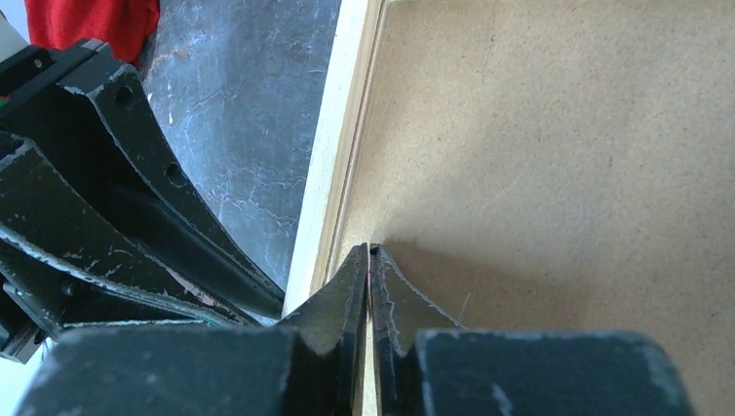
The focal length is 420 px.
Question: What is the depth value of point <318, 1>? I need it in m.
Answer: Approx. 0.192 m

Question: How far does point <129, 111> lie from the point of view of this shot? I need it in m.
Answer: Approx. 0.136 m

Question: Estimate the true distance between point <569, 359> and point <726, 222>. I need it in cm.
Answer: Approx. 8.4 cm

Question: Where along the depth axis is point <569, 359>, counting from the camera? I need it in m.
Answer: Approx. 0.032 m

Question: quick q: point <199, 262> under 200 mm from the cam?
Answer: Yep

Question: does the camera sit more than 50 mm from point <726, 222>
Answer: Yep

